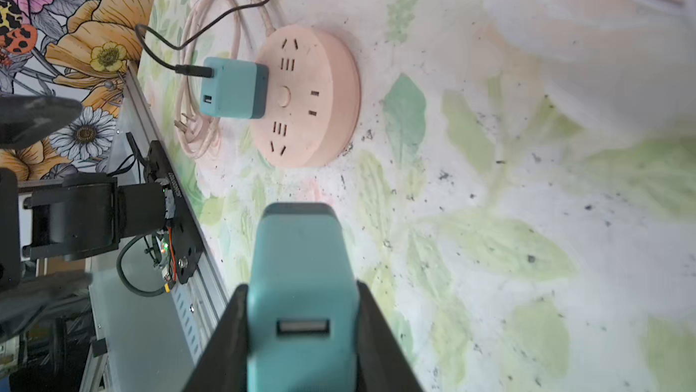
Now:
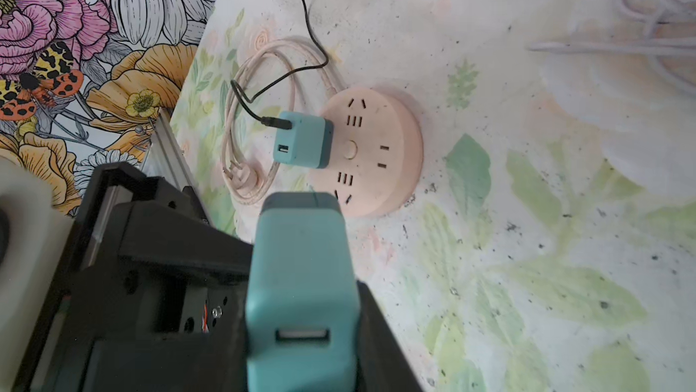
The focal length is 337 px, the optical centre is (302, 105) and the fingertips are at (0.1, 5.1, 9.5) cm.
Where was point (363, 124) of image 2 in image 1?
[295, 67]
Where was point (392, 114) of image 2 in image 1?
[322, 54]
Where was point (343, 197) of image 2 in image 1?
[278, 149]
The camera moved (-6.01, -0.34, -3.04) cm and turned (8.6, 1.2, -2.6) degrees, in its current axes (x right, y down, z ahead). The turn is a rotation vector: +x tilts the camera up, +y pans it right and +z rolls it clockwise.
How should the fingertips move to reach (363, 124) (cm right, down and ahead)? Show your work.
In image 1: (295, 67)
Lens distortion: small
Corrected for the turn = (295, 67) rotated by (-8.6, -1.2, 2.6) degrees = (289, 117)
Parallax in x = 289 − 363 = -74 px
Pixels from centre = 289 − 302 = -13 px
Depth = (focal length × move right − pixels from centre × move ahead) / parallax = (337 × (-6.01) − (-13) × (-3.04)) / (-74) = (-2025.37 − 39.52) / (-74) = -2064.89 / (-74) = 27.9 cm
Right of the camera = (x − centre x) × depth / focal length = (363 − 302) × 27.9 / 337 = 5.1 cm
Down from the camera = (y − centre y) × depth / focal length = (124 − 105) × 27.9 / 337 = 1.6 cm
From the fingertips = (right, down, depth) − fingertips = (5.1, 1.6, 27.9) − (0.1, 5.1, 9.5) = (5.0, -3.5, 18.4) cm
Between the fingers? no
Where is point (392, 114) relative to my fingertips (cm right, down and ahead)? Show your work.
In image 1: (322, 54)
Lens distortion: small
Corrected for the turn = (322, 54) rotated by (-8.6, -1.2, 2.6) degrees = (316, 106)
Parallax in x = 316 − 392 = -76 px
Pixels from centre = 316 − 302 = 14 px
Depth = (focal length × move right − pixels from centre × move ahead) / parallax = (337 × (-6.01) − 14 × (-3.04)) / (-76) = (-2025.37 − (-42.56)) / (-76) = -1982.81 / (-76) = 26.1 cm
Right of the camera = (x − centre x) × depth / focal length = (392 − 302) × 26.1 / 337 = 7.0 cm
Down from the camera = (y − centre y) × depth / focal length = (114 − 105) × 26.1 / 337 = 0.7 cm
From the fingertips = (right, down, depth) − fingertips = (7.0, 0.7, 26.1) − (0.1, 5.1, 9.5) = (6.9, -4.4, 16.6) cm
Between the fingers? no
